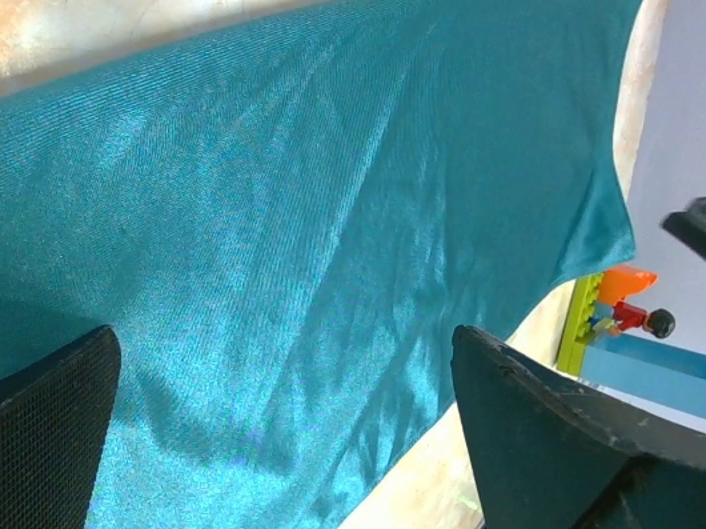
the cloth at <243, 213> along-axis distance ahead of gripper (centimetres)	4.5
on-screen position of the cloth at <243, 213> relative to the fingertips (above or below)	above
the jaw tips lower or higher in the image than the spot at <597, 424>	higher
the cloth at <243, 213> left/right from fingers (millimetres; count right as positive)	-13
